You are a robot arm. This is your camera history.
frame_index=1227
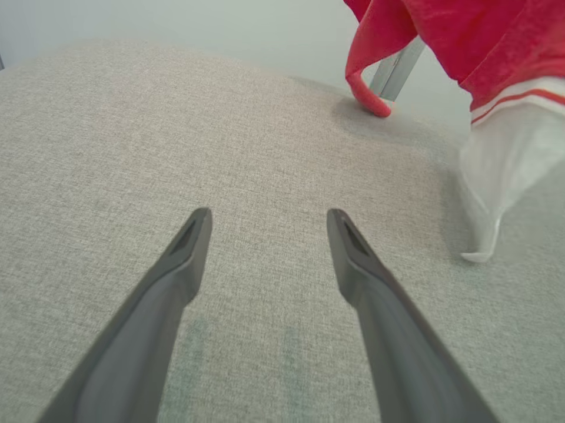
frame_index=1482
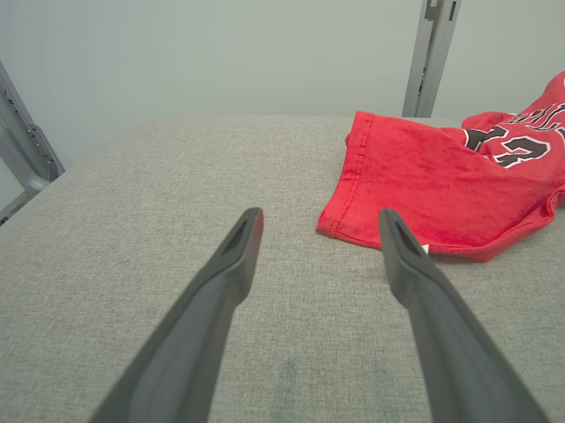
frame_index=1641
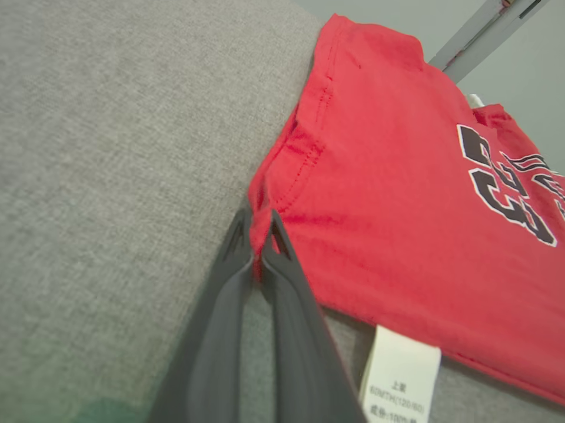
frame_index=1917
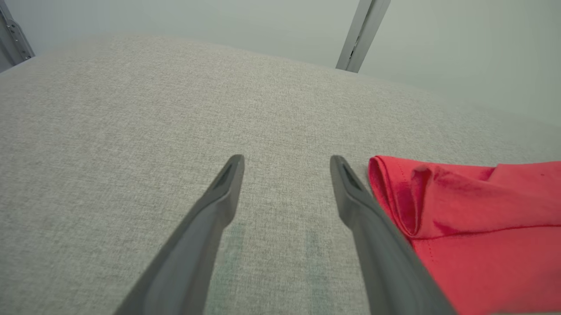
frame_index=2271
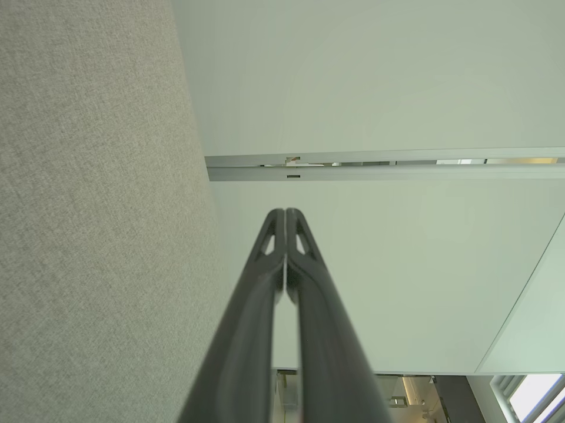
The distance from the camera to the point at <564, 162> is 71 cm.
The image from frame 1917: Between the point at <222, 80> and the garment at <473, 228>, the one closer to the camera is the garment at <473, 228>.
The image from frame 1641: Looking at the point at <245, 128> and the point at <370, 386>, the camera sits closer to the point at <370, 386>.
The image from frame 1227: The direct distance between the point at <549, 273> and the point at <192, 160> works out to 29 cm.
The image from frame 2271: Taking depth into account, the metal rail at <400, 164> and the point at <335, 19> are 38 cm apart.
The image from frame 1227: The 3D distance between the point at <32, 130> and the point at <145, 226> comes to 13 cm.
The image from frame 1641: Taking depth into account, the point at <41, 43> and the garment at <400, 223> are 18 cm apart.
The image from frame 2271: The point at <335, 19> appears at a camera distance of 57 cm.
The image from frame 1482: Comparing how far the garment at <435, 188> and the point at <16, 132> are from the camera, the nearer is the garment at <435, 188>.
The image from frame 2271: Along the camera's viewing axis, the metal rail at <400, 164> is 75 cm out.
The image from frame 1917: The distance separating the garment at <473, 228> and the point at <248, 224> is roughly 16 cm.
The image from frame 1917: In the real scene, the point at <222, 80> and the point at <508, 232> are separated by 30 cm, point to point.
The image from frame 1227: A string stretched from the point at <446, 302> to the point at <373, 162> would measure 13 cm.
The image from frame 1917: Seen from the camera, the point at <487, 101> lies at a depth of 71 cm.
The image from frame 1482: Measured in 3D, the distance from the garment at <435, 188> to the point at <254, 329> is 17 cm.
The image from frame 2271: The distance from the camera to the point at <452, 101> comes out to 65 cm.
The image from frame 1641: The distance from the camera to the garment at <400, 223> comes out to 15 cm.
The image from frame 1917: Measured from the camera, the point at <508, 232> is 16 cm away.
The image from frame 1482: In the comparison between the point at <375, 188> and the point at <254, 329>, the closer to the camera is the point at <254, 329>.
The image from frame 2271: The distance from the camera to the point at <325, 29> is 58 cm.
